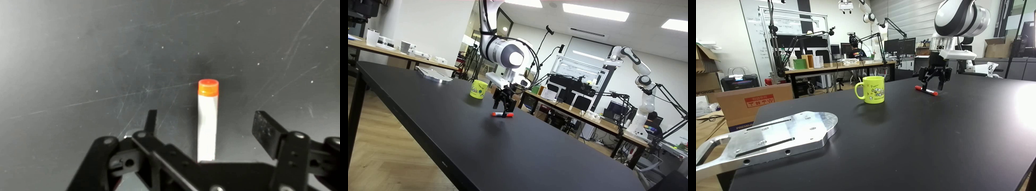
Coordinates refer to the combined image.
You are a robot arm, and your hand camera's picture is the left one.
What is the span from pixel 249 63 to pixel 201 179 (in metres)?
0.121

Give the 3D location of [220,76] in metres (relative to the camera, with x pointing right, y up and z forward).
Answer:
(0.042, 0.018, 0.166)

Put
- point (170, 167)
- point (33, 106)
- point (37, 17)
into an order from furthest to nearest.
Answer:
1. point (33, 106)
2. point (37, 17)
3. point (170, 167)

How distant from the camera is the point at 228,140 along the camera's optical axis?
0.196 meters

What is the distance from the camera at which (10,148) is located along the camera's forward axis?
17.8cm

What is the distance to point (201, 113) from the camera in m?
0.163

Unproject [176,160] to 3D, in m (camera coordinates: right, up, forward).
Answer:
(0.002, -0.029, 0.088)

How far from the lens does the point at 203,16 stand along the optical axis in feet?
0.478

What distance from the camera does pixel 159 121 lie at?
0.180m

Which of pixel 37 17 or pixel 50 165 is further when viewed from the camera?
pixel 50 165

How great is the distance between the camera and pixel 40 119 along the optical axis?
0.554 feet

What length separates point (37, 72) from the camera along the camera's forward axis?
152 millimetres

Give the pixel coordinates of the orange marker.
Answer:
(207, 119)

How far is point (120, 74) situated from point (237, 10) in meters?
0.103

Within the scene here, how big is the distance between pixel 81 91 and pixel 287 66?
0.578ft

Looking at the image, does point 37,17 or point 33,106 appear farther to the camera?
point 33,106

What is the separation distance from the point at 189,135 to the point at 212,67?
69mm

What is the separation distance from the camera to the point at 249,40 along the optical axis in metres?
0.156
